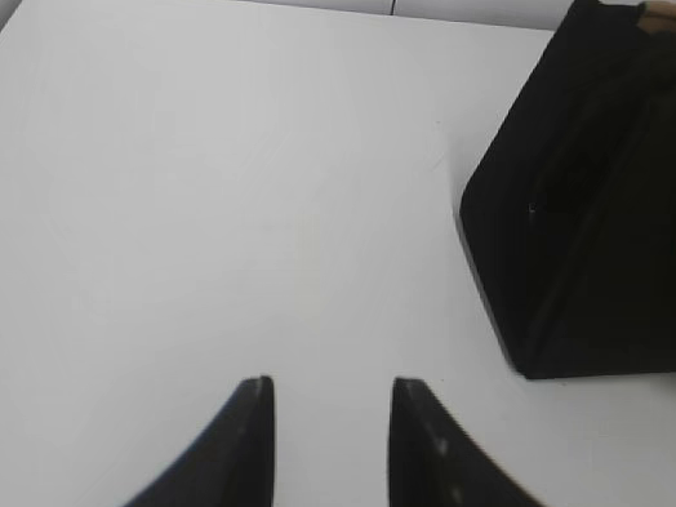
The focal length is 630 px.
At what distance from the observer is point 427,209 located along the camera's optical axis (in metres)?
0.509

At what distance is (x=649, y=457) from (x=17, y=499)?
0.354 m

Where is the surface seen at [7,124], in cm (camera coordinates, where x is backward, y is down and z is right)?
(-52.1, -10.7, -27.3)

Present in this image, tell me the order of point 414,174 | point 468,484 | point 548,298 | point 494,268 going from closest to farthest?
point 468,484
point 548,298
point 494,268
point 414,174

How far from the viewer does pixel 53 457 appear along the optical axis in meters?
0.343

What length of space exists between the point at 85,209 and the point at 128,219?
0.033 m

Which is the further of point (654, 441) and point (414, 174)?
point (414, 174)

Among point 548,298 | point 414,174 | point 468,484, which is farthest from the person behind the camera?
point 414,174

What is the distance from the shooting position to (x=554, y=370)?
1.332ft

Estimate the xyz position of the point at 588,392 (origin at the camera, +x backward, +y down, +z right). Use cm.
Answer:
(-41.1, 8.9, 15.9)

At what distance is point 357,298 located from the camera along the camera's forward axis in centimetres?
44.0

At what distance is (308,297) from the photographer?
0.436 m

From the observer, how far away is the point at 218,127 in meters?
0.549

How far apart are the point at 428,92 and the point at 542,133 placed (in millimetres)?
241

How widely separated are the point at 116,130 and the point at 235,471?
496 millimetres

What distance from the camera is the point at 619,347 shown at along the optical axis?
1.311 feet

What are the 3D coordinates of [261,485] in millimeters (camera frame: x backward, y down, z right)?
(-100, 36, -12)

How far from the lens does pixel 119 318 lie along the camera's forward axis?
40.7 centimetres

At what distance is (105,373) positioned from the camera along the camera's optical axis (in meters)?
0.380

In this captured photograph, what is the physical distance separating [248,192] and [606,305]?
0.269m

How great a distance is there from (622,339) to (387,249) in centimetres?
16.7

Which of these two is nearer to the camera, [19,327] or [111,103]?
[19,327]

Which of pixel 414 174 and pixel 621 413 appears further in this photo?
pixel 414 174
